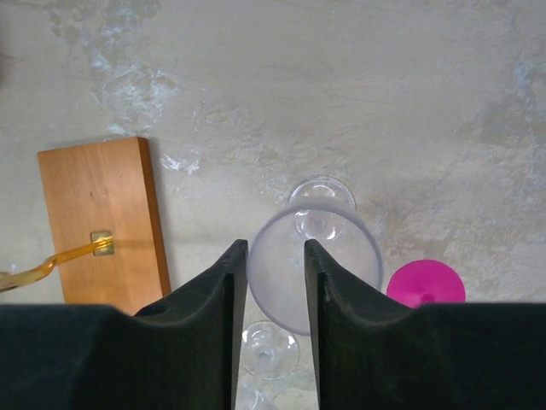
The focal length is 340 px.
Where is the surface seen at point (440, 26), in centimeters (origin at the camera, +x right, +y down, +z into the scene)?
(14.8, -16.7, 30.2)

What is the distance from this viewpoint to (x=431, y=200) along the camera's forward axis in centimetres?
32.0

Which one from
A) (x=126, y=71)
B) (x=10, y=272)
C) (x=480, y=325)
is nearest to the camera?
(x=480, y=325)

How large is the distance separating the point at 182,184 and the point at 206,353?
12.31 inches

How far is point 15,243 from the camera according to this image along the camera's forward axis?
1.300 ft

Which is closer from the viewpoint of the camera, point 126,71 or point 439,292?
point 439,292

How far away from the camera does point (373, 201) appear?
32.8 cm

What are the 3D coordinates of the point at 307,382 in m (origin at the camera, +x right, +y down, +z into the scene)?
(0.031, 0.187, 0.360)

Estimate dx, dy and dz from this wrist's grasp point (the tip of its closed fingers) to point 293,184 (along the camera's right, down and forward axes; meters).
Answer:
(0.016, -0.041, 0.189)

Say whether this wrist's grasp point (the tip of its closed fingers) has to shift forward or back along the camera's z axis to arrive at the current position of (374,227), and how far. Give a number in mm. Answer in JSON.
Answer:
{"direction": "forward", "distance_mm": 181}

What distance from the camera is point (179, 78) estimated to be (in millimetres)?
344

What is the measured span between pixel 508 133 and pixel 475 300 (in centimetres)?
16.0

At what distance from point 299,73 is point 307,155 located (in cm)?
8.0

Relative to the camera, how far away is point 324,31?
0.318 metres

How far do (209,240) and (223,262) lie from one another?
25.2 centimetres

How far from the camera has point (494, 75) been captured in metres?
0.300

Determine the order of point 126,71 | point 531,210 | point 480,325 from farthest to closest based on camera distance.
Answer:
point 126,71, point 531,210, point 480,325

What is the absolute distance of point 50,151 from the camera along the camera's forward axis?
0.353 meters

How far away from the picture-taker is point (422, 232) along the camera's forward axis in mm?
324

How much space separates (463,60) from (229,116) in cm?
22.6

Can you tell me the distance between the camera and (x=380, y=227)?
0.330 metres

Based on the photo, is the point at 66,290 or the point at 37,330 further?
the point at 66,290

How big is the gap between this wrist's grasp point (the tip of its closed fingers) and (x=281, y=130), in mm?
207

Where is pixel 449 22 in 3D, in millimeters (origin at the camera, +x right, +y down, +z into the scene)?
(155, -170, 301)

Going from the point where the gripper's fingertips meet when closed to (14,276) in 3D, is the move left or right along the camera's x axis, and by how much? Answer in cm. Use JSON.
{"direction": "left", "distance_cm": 17.9}

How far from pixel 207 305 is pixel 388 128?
287mm

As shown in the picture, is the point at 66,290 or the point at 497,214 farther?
the point at 66,290
